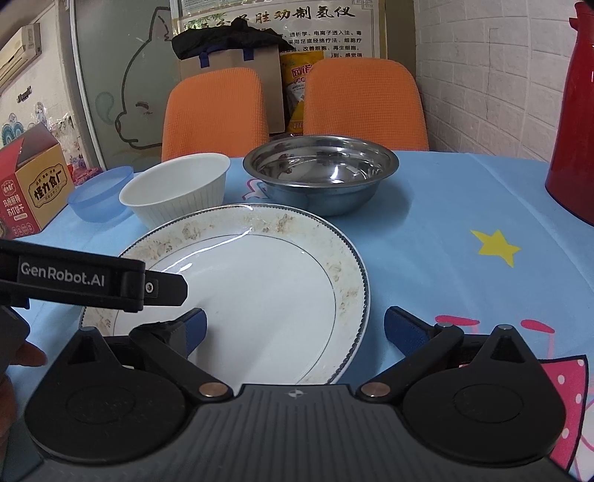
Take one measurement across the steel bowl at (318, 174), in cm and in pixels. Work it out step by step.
Real size ≈ 10.6 cm
Edge pixels: (251, 175), (389, 175)
Size in pixels = 389 − 251 = 138 px
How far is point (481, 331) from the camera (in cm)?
12.8
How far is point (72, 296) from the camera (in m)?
0.068
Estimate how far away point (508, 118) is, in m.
0.444
